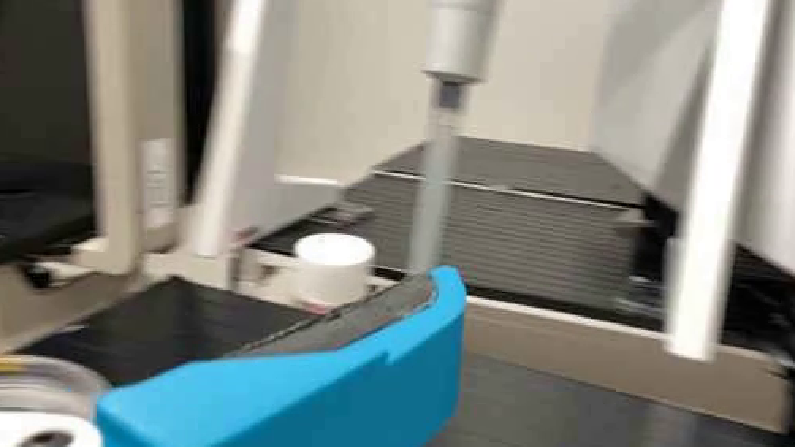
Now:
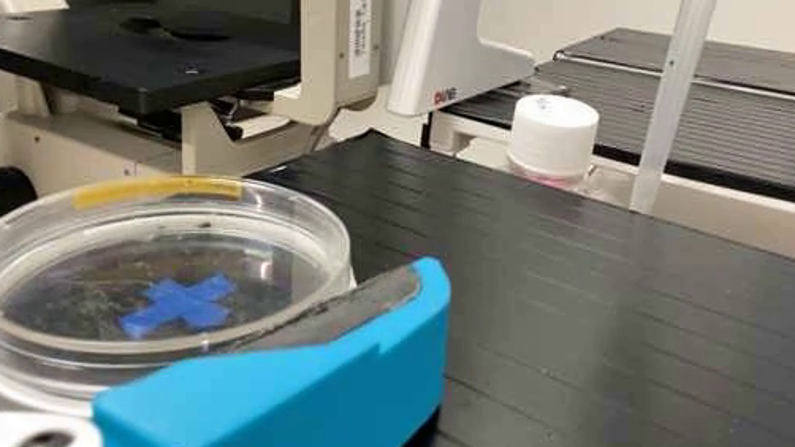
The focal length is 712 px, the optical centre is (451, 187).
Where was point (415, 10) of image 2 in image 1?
[210, 165]
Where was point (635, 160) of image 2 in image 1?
hidden
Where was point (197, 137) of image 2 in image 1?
out of view
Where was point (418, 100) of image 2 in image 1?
[219, 243]
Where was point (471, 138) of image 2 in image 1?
[277, 269]
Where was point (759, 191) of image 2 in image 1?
[513, 300]
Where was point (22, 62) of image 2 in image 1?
out of view
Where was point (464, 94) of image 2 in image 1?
[271, 228]
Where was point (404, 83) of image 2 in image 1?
[202, 230]
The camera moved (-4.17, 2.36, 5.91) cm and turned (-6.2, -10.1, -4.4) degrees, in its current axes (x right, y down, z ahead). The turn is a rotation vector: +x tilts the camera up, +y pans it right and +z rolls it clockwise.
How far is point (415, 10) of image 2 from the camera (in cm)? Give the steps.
In image 1: (210, 165)
Lens distortion: small
Without the rotation = (210, 165) rotated by (6.2, 10.1, 4.4) degrees = (347, 77)
Shift in x = 347 − 415 = -68 px
Pixels from centre = 347 − 451 = -104 px
Depth = (focal length × move right − pixels from centre × move ahead) ÷ shift = (712 × (-4.17) − (-104) × 5.91) ÷ (-68) = (-2969.04 − (-614.64)) ÷ (-68) = -2354.4 ÷ (-68) = 34.6 cm
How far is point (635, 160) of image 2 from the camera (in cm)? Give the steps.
In image 1: hidden, so can't triangulate
Estimated depth ≈ 36.4 cm
